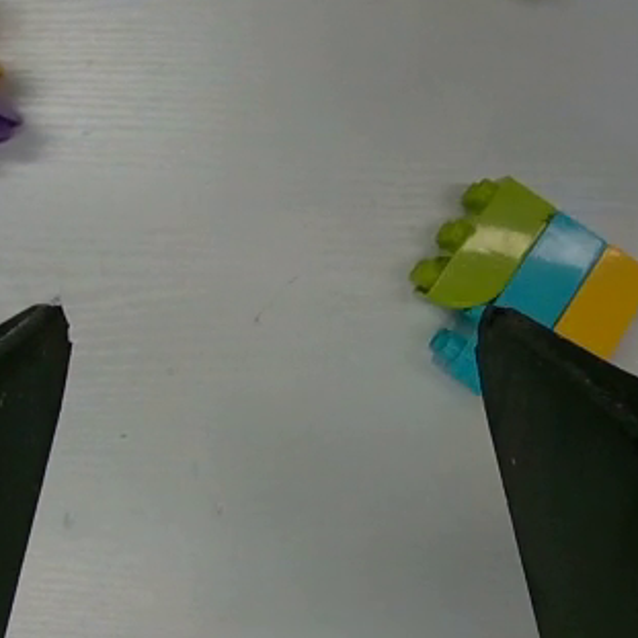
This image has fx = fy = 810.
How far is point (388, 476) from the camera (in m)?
0.281
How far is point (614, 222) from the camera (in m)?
0.284
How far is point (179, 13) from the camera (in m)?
0.291
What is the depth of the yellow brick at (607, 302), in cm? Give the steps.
Actual size: about 1.9 cm
Opposite edges: (581, 286), (633, 319)
Size in pixels = sqrt((633 - 581)^2 + (319 - 286)^2) = 62 px
Depth = focal length * actual size / size in pixels = 810 * 1.9 / 62 = 24.8 cm
